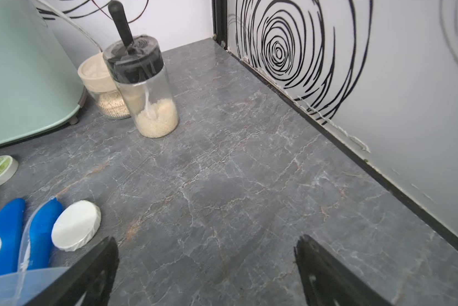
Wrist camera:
Work out how much the end effector should move sideways and vertically to point at the blue toothbrush at (0, 261). Use a full sentence.
Answer: In the plane normal to the approach direction, the tool must move to align with the blue toothbrush at (0, 261) by 204 millimeters left and 93 millimeters down.
gripper pushed 30 millimeters where it points... still short of the blue toothbrush at (0, 261)? Reply YES or NO.
Answer: YES.
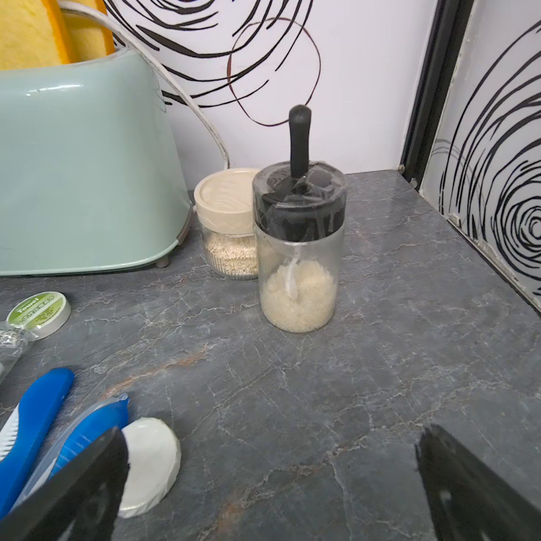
Work out how much the end effector should move sideways and vertically to point at the blue toothbrush at (1, 476). Use a full sentence.
Answer: In the plane normal to the approach direction, the tool must move to align with the blue toothbrush at (1, 476) by 158 millimeters left and 89 millimeters down.
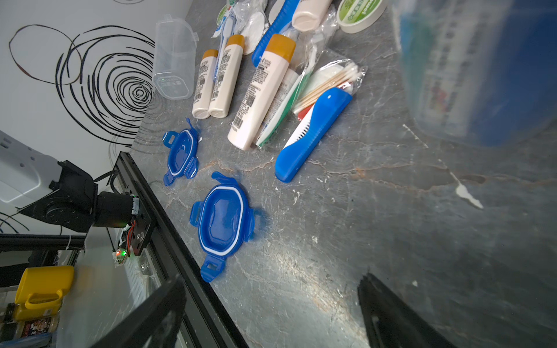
Work out how much the end effector should move sideways and vertically to point at the tan cap at (281, 45). Use a full sentence.
Answer: In the plane normal to the approach direction, the tool must move to align with the tan cap at (281, 45) by 7 millimeters right and 108 millimeters up.
